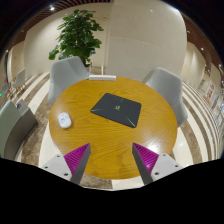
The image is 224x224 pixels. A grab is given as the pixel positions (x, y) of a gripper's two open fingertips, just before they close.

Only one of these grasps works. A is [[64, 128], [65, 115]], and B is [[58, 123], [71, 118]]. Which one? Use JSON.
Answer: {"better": "B", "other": "too_narrow"}

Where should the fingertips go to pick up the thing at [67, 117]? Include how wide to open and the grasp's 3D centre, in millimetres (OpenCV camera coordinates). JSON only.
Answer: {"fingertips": [[57, 124], [72, 118]], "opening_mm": 80, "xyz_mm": [-228, 46, 378]}

